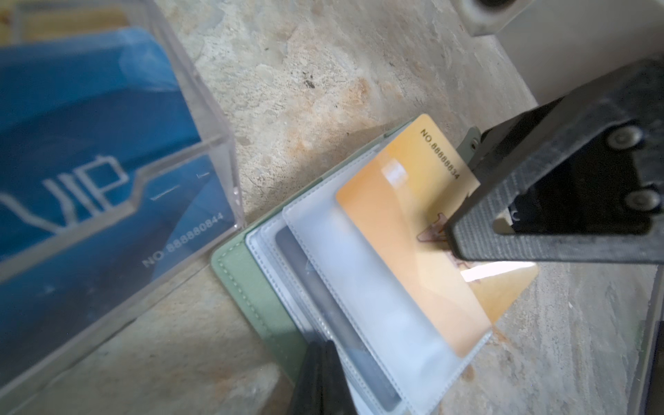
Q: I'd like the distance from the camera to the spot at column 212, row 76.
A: I'd say 114 mm.
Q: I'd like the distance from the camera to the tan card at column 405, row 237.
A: I'd say 98 mm.
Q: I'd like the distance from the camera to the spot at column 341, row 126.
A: I'd say 145 mm.
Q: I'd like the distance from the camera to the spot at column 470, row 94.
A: I'd say 242 mm.
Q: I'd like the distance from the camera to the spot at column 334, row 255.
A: I'd say 98 mm.
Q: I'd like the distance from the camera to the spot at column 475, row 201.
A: I'd say 86 mm.
